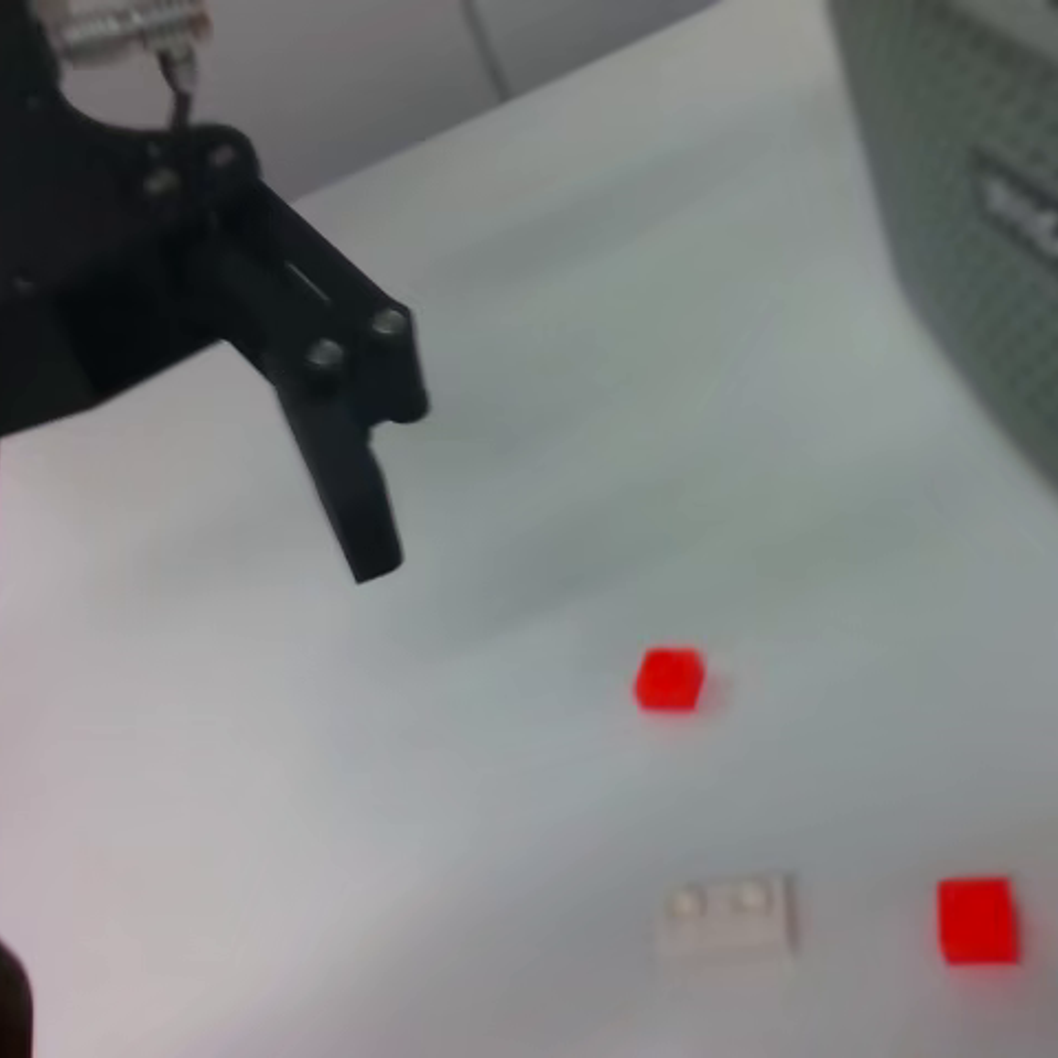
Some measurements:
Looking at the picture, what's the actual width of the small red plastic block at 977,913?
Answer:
1.6 centimetres.
